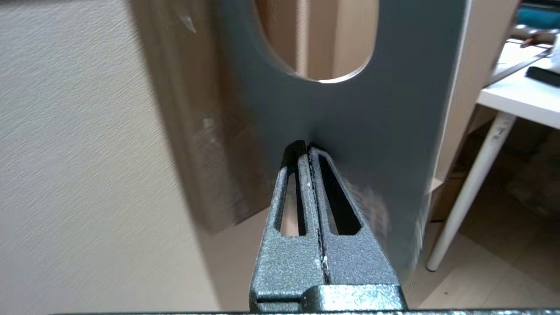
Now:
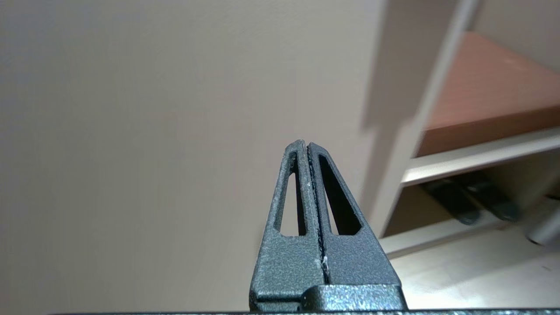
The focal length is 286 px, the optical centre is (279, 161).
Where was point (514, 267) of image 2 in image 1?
[423, 303]
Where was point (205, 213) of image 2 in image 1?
out of view
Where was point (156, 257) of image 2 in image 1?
out of view
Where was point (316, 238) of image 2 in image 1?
on the gripper
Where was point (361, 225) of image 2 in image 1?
on the gripper
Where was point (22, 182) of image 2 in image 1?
out of view
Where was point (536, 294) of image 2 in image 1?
out of view
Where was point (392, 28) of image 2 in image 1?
[214, 265]
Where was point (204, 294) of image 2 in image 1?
out of view
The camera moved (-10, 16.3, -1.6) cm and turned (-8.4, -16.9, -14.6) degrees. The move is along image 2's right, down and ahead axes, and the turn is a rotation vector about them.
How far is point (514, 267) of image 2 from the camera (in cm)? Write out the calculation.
In image 1: (423, 303)
Lens distortion: small
With the camera's turn undone = (423, 303) rotated by (8.4, 16.9, 14.6) degrees = (488, 321)
Shift in y = 321 - 267 = 54 px
Pixels from centre = 321 - 161 = 160 px
Depth = (focal length × move down - pixels from centre × move ahead) / shift = (286 × 16.3 - 160 × (-1.6)) / 54 = (4661.8 - (-256)) / 54 = 4917.8 / 54 = 91.1 cm
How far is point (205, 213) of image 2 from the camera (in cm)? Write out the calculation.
In image 1: out of view, so can't triangulate
Estimated depth ≈ 35.5 cm
